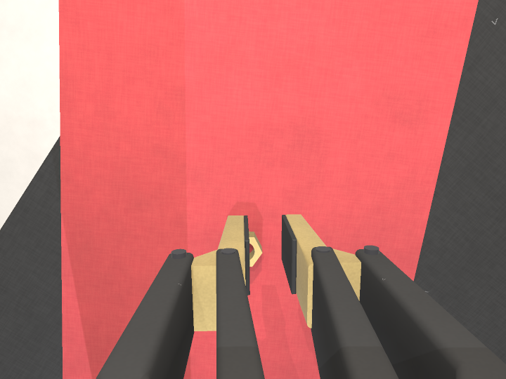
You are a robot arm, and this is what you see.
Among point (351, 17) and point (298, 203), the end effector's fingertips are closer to point (298, 203).
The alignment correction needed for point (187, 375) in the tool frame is 6 centimetres to the left and 18 centimetres down.
